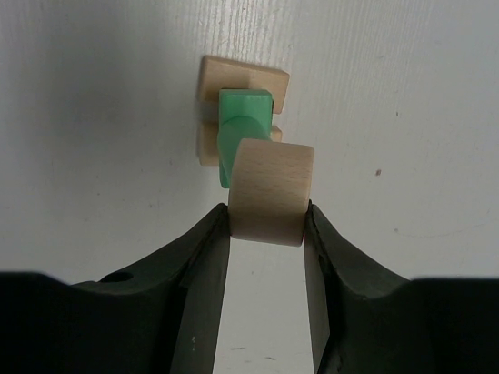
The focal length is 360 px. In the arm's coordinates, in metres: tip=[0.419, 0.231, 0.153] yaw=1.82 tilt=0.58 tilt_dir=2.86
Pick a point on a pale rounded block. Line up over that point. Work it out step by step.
Pale rounded block: pixel (271, 172)
Where the gripper would land: (267, 210)
Gap right in the picture ≈ 0.000 m
Gap up in the picture ≈ 0.020 m
Picture right, in the arm's axes = (cos(yaw), sin(yaw)) = (cos(1.82), sin(1.82)) = (-0.247, 0.969)
Picture up, in the arm's axes = (-sin(yaw), cos(yaw)) = (-0.969, -0.247)
Move = gap right · picture right + gap up · picture up = 0.000 · (-0.247, 0.969) + 0.020 · (-0.969, -0.247) = (-0.019, -0.005) m
Goal = tip + move = (0.419, 0.231) + (-0.019, -0.005) = (0.400, 0.226) m
Distance to move = √((-0.019)² + (-0.005)²) = 0.01965 m
Lined up before the move (within 0.02 m)? 0.01965 < 0.02, so yes
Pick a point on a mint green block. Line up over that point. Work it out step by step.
Mint green block: pixel (244, 110)
Where the gripper would land: (267, 210)
Gap right in the picture ≈ 0.008 m, after correcting for the viewing angle (in raw pixels, the point is left of the landing spot)
Gap up in the picture ≈ 0.025 m
Picture right, in the arm's axes = (cos(yaw), sin(yaw)) = (cos(1.82), sin(1.82)) = (-0.247, 0.969)
Picture up, in the arm's axes = (-sin(yaw), cos(yaw)) = (-0.969, -0.247)
Move = gap right · picture right + gap up · picture up = 0.008 · (-0.247, 0.969) + 0.025 · (-0.969, -0.247) = (-0.026, 0.002) m
Goal = tip + move = (0.419, 0.231) + (-0.026, 0.002) = (0.393, 0.233) m
Distance to move = √((-0.026)² + 0.002²) = 0.026 m
Lined up before the move (within 0.02 m)? 0.026 ≥ 0.02, so no
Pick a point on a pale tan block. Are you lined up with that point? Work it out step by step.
Pale tan block: pixel (221, 74)
Where the gripper would land: (267, 210)
Gap right in the picture ≈ 0.002 m
Gap up in the picture ≈ 0.040 m
Picture right, in the arm's axes = (cos(yaw), sin(yaw)) = (cos(1.82), sin(1.82)) = (-0.247, 0.969)
Picture up, in the arm's axes = (-sin(yaw), cos(yaw)) = (-0.969, -0.247)
Move = gap right · picture right + gap up · picture up = 0.002 · (-0.247, 0.969) + 0.040 · (-0.969, -0.247) = (-0.039, -0.008) m
Goal = tip + move = (0.419, 0.231) + (-0.039, -0.008) = (0.380, 0.223) m
Distance to move = √((-0.039)² + (-0.008)²) = 0.040 m
Lined up (within 0.02 m)? 0.040 ≥ 0.02, so no
